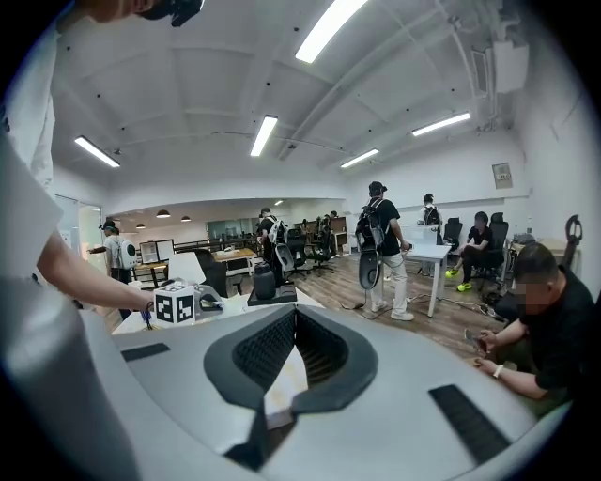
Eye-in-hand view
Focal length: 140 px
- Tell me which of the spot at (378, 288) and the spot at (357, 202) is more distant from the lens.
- The spot at (357, 202).
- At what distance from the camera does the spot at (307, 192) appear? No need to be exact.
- 4.5 m.
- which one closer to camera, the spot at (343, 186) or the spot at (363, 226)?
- The spot at (363, 226).
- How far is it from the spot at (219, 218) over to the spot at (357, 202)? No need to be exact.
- 5.2 m.
